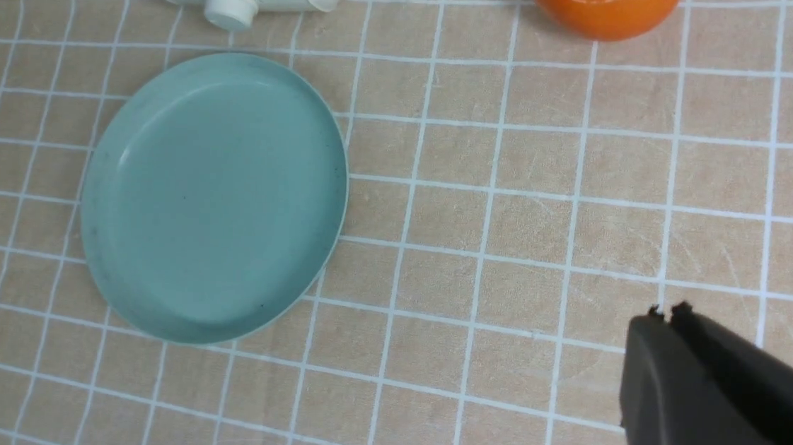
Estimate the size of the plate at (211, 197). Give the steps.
True span: about 18.9 cm
Opposite edges: (124, 319), (303, 80)
Span in the image = sqrt((303 - 124)^2 + (319 - 80)^2) = 299 px
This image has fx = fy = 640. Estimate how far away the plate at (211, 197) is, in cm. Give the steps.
Depth = focal length * true span / span in the image = 640 * 18.9 / 299 = 40.5 cm
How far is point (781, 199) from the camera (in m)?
0.336
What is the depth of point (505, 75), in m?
0.393
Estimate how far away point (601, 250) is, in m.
0.355
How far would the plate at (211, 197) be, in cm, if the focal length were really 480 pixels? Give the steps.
Depth = focal length * true span / span in the image = 480 * 18.9 / 299 = 30.3 cm
